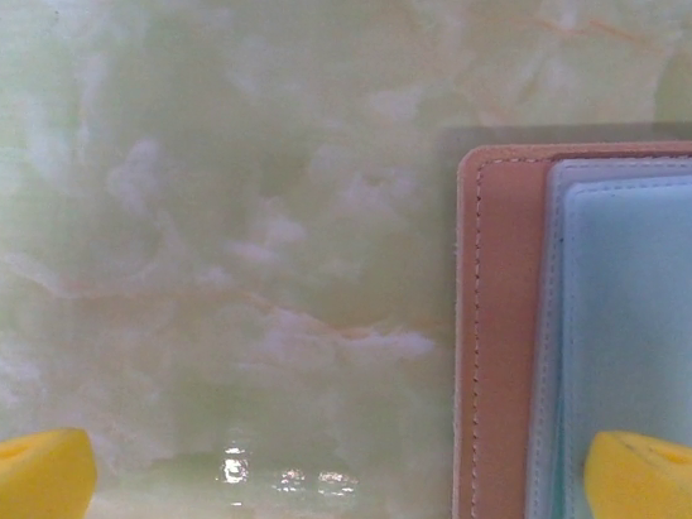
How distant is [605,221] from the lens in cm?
9.1

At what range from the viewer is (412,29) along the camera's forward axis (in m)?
0.10

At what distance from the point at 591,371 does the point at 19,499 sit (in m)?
0.10

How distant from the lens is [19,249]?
10.5 cm

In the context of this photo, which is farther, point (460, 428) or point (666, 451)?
point (460, 428)

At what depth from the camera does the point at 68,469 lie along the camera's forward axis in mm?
84

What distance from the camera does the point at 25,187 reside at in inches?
4.09

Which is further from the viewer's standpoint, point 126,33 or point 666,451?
point 126,33

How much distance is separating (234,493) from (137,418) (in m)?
0.03

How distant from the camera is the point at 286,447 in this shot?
10.6 cm

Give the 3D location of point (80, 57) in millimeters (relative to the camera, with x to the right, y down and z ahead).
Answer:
(-55, -42, 102)

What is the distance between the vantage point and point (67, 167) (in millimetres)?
103

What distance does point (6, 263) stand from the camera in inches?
4.14

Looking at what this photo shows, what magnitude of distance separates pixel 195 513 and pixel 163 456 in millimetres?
15

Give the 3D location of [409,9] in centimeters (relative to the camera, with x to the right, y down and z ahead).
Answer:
(1.3, -4.9, 9.9)

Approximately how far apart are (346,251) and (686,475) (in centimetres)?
6.6

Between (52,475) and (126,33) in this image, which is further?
(126,33)

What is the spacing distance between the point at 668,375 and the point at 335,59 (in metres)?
0.09

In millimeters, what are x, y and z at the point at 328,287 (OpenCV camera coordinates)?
(-4, 6, 103)

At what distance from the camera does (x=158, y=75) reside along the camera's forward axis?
0.10m

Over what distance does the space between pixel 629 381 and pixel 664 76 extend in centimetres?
5.9
